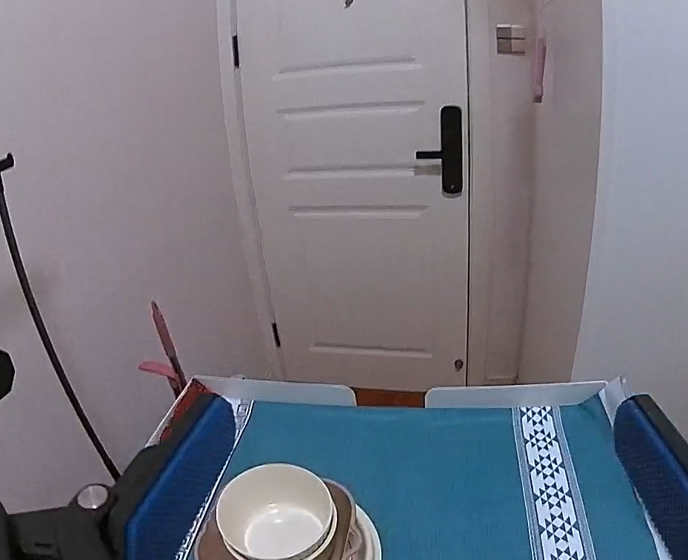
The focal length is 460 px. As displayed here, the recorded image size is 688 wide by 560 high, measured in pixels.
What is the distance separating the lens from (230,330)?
1431 mm

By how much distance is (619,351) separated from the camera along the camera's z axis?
2.117 feet

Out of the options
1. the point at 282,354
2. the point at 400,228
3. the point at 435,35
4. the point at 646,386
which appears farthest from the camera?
the point at 282,354

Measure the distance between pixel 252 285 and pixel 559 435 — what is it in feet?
4.02

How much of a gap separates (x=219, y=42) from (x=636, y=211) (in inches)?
47.80

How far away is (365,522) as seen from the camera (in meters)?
0.41

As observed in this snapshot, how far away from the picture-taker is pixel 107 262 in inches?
35.58

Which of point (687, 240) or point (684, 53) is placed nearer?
point (684, 53)

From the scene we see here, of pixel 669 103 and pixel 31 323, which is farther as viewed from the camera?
pixel 31 323

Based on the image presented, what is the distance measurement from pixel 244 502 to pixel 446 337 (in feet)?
3.86

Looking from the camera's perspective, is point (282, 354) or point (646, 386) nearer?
point (646, 386)

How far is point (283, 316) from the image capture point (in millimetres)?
1622

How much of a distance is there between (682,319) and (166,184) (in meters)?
1.16

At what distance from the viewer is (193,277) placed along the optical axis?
123.0 cm

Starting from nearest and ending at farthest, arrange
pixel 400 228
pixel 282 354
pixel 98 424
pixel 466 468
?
pixel 466 468 → pixel 98 424 → pixel 400 228 → pixel 282 354

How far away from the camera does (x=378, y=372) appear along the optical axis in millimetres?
1639

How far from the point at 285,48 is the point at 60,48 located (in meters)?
0.70

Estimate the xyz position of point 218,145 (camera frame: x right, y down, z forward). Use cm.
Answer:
(-38.9, -39.9, 129.7)

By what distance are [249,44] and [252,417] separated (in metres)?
1.10

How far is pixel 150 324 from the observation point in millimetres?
1053

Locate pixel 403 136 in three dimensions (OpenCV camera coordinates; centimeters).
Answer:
(16.5, -41.2, 125.2)

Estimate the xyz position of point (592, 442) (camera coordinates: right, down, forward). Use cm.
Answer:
(30.3, 20.8, 48.2)

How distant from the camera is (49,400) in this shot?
2.397 ft
